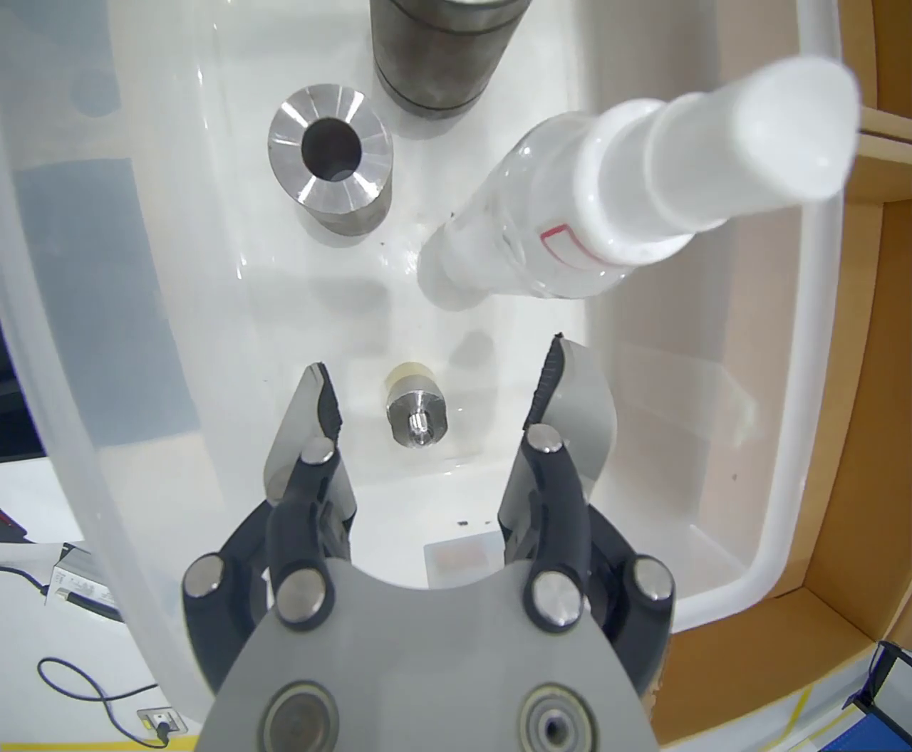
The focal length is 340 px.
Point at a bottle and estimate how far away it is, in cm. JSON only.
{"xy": [590, 199], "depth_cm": 5.3}
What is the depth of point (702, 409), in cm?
12.4
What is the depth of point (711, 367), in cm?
11.8
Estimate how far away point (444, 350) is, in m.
0.174
